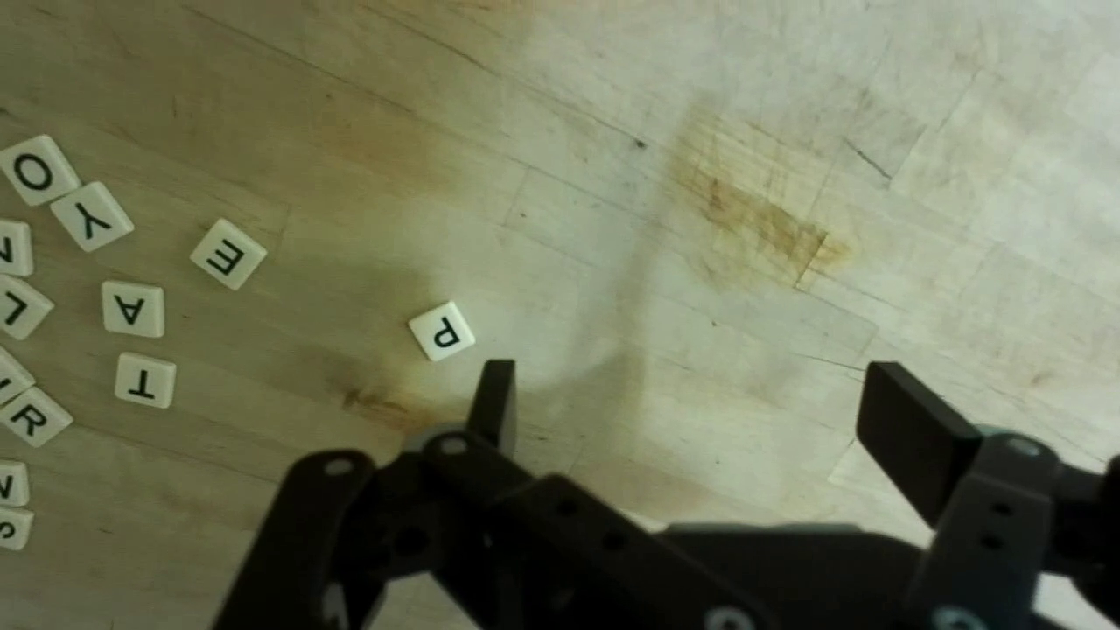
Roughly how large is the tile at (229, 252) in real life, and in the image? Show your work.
Actual size ≈ 2.0 cm
Endpoints: (212, 276), (244, 233)
Size in the image = √((244 − 212)² + (276 − 233)²) = 54 px
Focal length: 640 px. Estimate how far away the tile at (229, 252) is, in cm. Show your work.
Distance from the camera = focal length × actual size ÷ size in the image = 640 × 2.0 ÷ 54 = 23.7 cm
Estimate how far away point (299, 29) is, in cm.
20.1
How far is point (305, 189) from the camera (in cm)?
22.0
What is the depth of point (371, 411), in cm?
25.2
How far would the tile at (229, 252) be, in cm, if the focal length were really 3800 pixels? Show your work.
Distance from the camera = focal length × actual size ÷ size in the image = 3800 × 2.0 ÷ 54 = 140.7 cm
